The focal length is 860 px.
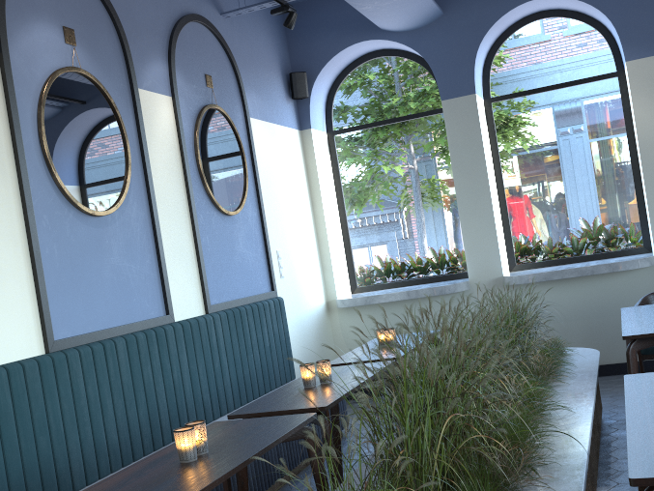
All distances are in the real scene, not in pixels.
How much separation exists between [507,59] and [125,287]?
4797 millimetres

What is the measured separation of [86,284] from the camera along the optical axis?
4675 mm

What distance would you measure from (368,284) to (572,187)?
87.0 inches

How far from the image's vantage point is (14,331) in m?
4.07

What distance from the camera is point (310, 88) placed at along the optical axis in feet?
27.5

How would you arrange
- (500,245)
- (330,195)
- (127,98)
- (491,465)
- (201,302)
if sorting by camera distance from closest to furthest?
(491,465), (127,98), (201,302), (500,245), (330,195)

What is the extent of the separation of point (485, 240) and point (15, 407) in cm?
501

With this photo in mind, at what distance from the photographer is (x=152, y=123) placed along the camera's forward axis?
565 cm

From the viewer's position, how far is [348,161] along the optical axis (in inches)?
347

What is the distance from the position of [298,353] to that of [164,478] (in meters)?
4.63

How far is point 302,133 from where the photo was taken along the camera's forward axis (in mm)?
8418

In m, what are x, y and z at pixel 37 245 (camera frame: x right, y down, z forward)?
(-1.46, 0.00, 4.29)

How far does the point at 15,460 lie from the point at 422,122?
5717mm

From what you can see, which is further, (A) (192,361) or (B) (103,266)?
(A) (192,361)

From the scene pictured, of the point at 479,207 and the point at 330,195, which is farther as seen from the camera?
the point at 330,195

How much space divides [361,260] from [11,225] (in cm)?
501

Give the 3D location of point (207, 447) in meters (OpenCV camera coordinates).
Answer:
(-0.45, 0.76, 3.18)

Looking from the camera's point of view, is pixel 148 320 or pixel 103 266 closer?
pixel 103 266

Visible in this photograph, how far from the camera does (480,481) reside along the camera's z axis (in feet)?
8.71

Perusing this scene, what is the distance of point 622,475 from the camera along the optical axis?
4.65 metres

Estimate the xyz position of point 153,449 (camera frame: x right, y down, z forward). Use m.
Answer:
(-1.01, 1.18, 4.91)

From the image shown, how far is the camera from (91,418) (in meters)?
4.40

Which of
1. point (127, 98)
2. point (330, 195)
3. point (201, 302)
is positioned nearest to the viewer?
point (127, 98)
